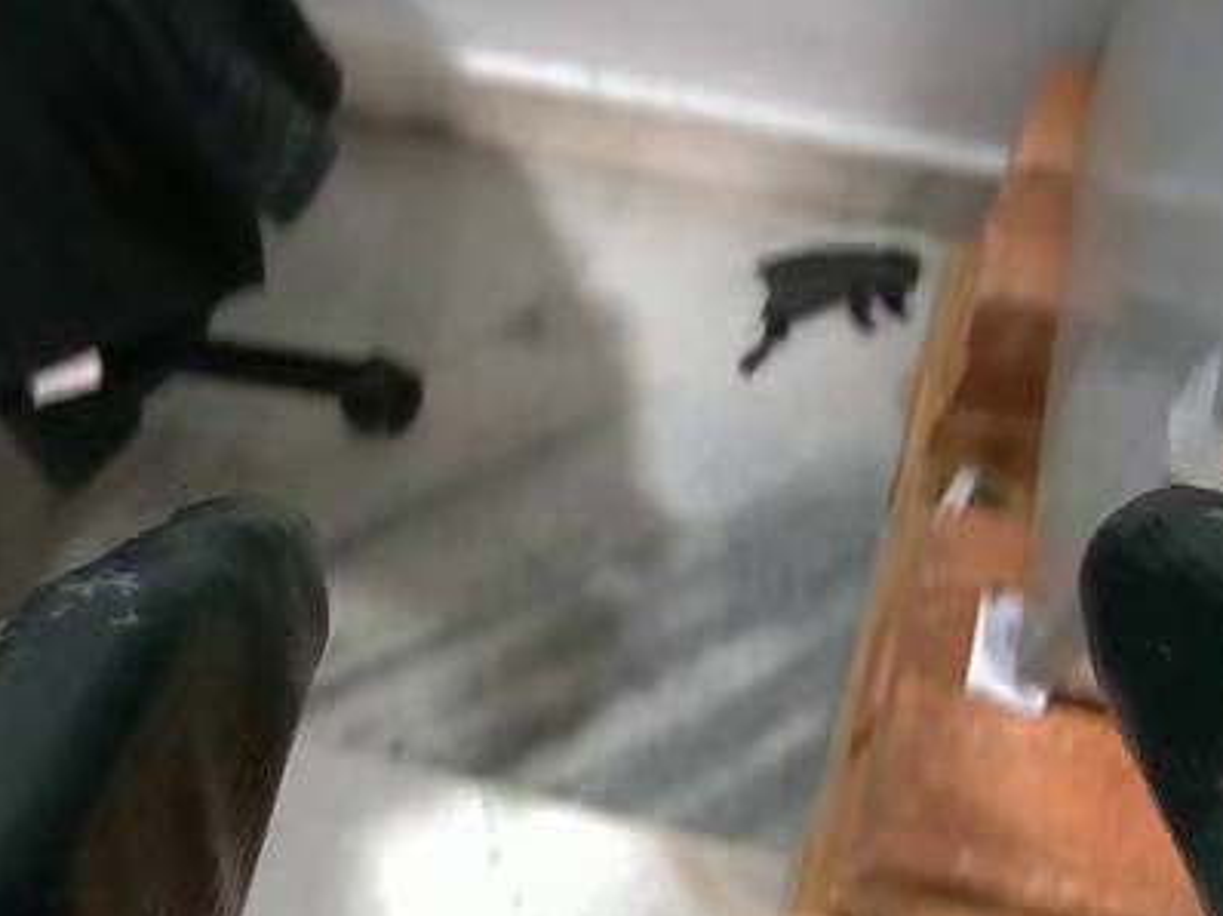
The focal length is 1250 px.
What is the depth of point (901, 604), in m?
0.659
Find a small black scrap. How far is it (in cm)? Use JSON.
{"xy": [809, 281], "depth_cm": 91.2}
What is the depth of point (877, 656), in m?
0.724
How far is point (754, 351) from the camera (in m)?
0.891
